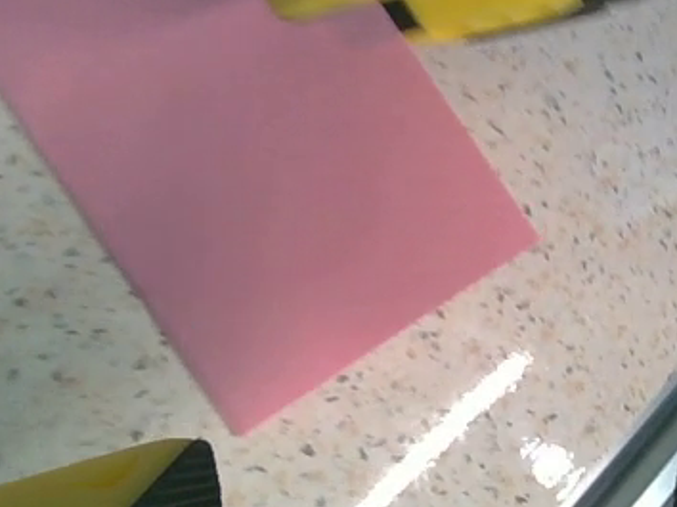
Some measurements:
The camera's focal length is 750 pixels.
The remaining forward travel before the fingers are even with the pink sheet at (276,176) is 0.128 m.
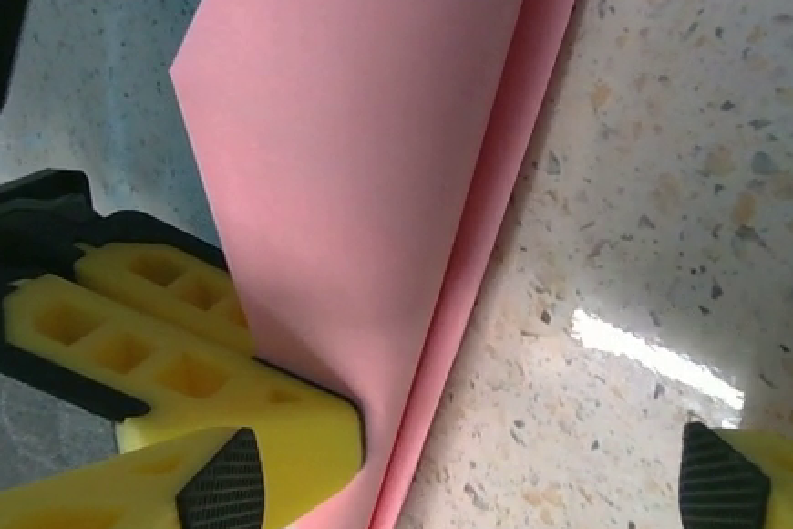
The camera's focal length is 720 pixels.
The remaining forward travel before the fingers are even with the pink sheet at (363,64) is 0.034 m.
